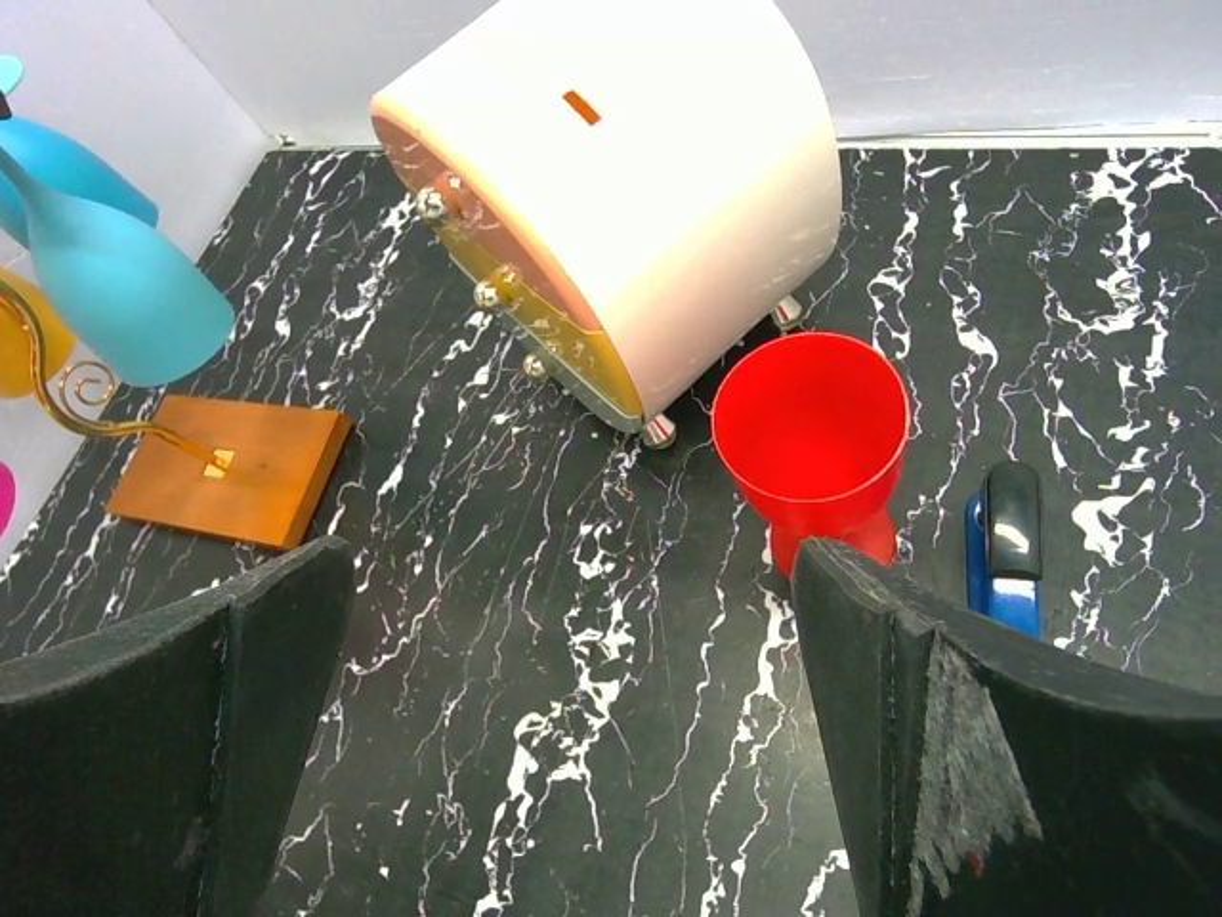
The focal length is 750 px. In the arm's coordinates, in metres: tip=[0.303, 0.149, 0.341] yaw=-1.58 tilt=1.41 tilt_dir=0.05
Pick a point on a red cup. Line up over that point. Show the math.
Red cup: at (812, 415)
Going straight down, the gripper lands at: (783, 766)
Gap right in the image ≈ 0.049 m
Gap up in the image ≈ 0.147 m
Image right, in the arm's axes = (cos(yaw), sin(yaw)) = (cos(-1.58), sin(-1.58)) = (-0.009, -1.000)
Image up, in the arm's axes = (-sin(yaw), cos(yaw)) = (1.000, -0.009)
Move = gap right · image right + gap up · image up = 0.049 · (-0.009, -1.000) + 0.147 · (1.000, -0.009) = (0.147, -0.050) m
Target = tip + move = (0.303, 0.149) + (0.147, -0.050) = (0.450, 0.099) m
Distance to move = √(0.147² + (-0.050)²) = 0.155 m
Lined up already (within 0.02 m)? 0.155 ≥ 0.02, so no
